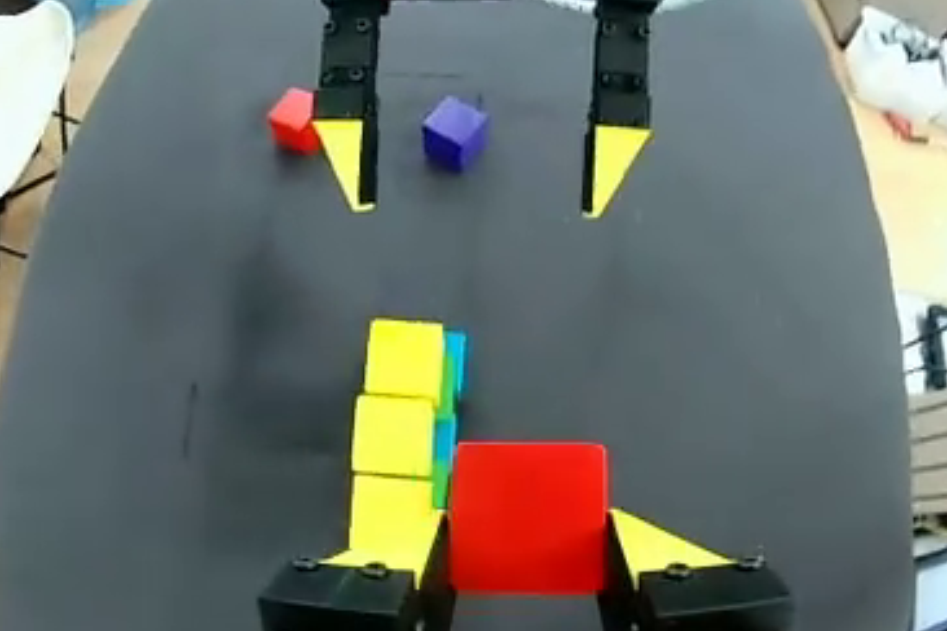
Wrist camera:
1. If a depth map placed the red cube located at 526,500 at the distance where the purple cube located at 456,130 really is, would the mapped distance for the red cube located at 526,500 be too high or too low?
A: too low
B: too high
B: too high
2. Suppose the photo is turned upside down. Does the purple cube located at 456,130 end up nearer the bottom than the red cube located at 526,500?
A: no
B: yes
B: yes
